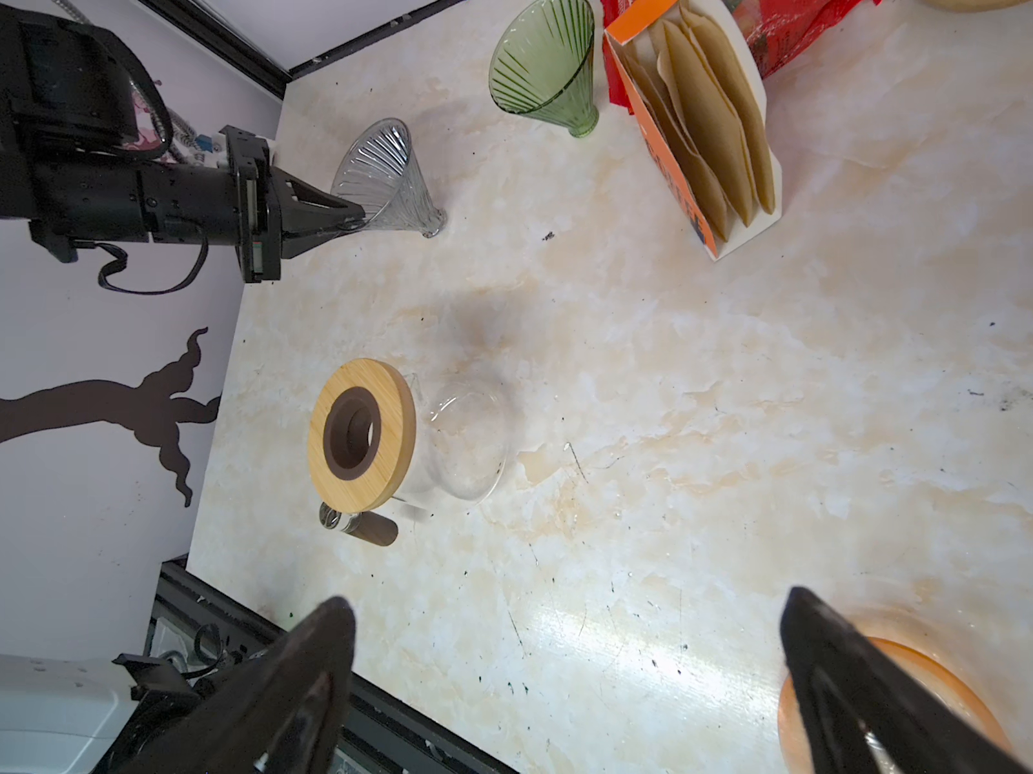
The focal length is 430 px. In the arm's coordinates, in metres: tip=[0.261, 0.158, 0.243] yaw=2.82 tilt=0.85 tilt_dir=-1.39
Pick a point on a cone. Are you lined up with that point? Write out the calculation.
Cone: pixel (379, 178)
Where the gripper would land, going straight down: (728, 526)
Offset right in the picture ~ -0.286 m
Offset up in the picture ~ 0.300 m
Picture right, in the arm's axes = (cos(yaw), sin(yaw)) = (cos(2.82), sin(2.82)) = (-0.949, 0.316)
Picture up, in the arm's axes = (-sin(yaw), cos(yaw)) = (-0.316, -0.949)
Move = offset right * picture right + offset up * picture up = -0.286 * (-0.949, 0.316) + 0.300 * (-0.316, -0.949) = (0.177, -0.375) m
Goal = tip + move = (0.261, 0.158) + (0.177, -0.375) = (0.438, -0.217) m
Distance to move = sqrt(0.177**2 + (-0.375)**2) = 0.415 m
Lined up (within 0.02 m)? 0.415 >= 0.02, so no
